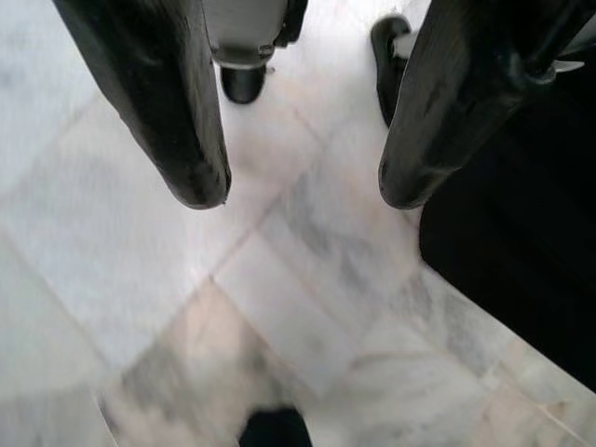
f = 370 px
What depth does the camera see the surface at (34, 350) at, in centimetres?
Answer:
around 60.0 centimetres
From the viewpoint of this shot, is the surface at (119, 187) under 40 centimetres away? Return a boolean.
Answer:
false
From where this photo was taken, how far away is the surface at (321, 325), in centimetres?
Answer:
around 65.8 centimetres
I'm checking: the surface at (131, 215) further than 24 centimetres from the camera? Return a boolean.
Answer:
true
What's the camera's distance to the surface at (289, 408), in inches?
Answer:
around 25.7 inches
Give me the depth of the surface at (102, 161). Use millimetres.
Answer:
around 580 millimetres
